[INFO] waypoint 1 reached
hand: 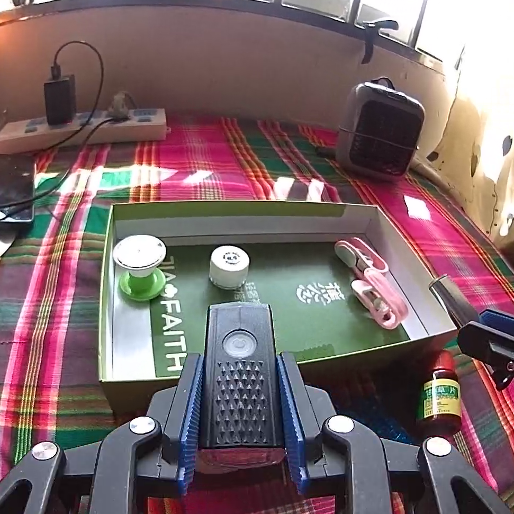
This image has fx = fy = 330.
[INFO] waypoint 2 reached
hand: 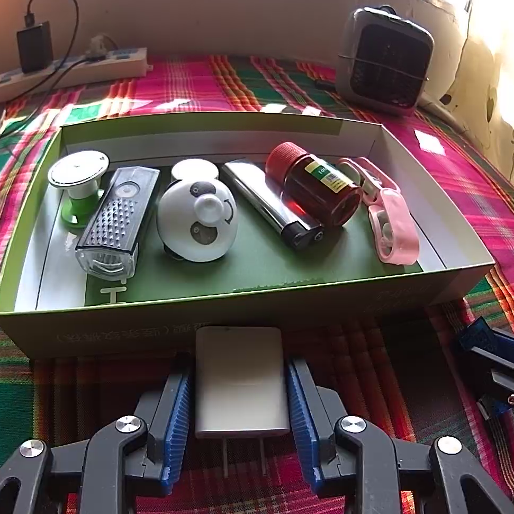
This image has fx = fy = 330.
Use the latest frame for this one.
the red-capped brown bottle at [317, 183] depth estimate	0.171 m.
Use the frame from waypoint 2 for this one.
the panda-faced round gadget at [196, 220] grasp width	0.039 m.
